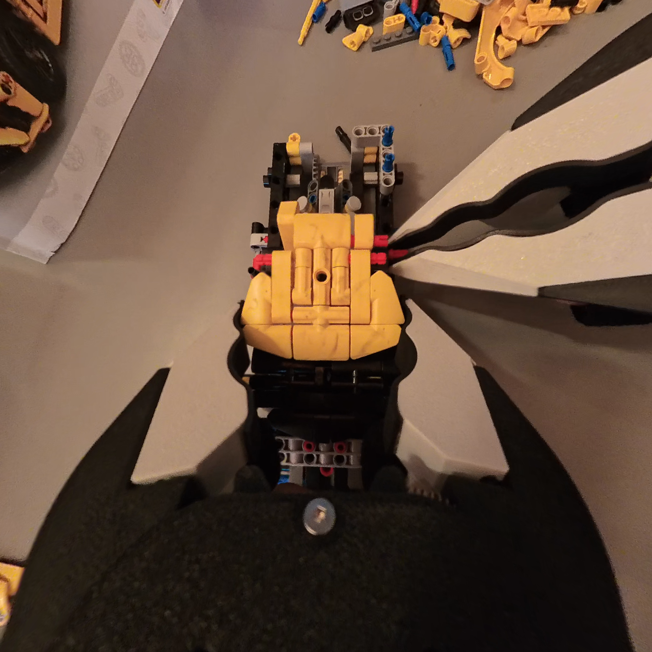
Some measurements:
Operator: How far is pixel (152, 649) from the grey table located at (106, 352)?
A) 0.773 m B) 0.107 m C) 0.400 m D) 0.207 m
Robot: D
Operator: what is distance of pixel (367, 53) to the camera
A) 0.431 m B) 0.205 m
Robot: B
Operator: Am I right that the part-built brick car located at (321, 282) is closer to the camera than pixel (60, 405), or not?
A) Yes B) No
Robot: A
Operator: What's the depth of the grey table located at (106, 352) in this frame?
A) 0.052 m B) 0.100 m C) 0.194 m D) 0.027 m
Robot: C
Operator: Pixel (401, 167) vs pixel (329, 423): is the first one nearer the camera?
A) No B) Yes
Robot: A
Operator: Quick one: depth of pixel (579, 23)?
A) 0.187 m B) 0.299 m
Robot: A
